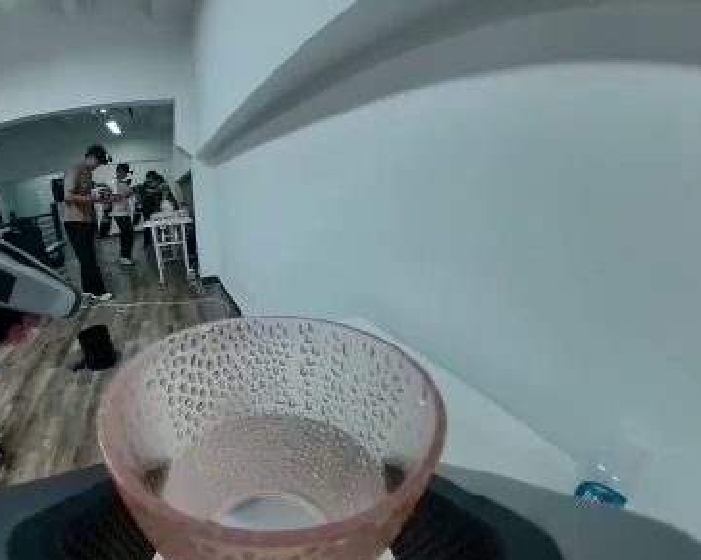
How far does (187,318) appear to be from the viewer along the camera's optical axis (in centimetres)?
238.7

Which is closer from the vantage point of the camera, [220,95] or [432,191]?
[432,191]

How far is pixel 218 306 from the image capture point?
8.756 feet

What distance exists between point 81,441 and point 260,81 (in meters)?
1.86

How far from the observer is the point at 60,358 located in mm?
1472

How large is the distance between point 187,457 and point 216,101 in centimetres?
212.4

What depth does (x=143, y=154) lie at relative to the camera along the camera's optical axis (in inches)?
155.50

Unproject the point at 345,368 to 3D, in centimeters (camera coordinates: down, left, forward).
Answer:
(2.8, 0.1, 9.1)

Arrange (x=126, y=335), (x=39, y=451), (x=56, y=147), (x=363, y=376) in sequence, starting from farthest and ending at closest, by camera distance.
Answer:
(x=56, y=147)
(x=126, y=335)
(x=39, y=451)
(x=363, y=376)

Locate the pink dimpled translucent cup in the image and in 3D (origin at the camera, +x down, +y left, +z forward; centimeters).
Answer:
(272, 458), at (6.7, 2.7, 9.4)

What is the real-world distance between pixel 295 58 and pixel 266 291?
4.001 ft

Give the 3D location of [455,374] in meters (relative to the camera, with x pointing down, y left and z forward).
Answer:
(0.194, -0.230, 0.608)

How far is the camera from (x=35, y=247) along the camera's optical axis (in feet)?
6.91

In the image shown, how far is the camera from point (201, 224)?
3.17 m

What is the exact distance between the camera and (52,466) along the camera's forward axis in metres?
0.73

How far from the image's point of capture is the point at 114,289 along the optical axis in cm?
284.8

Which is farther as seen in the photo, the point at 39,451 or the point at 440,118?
the point at 39,451

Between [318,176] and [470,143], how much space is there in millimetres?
604
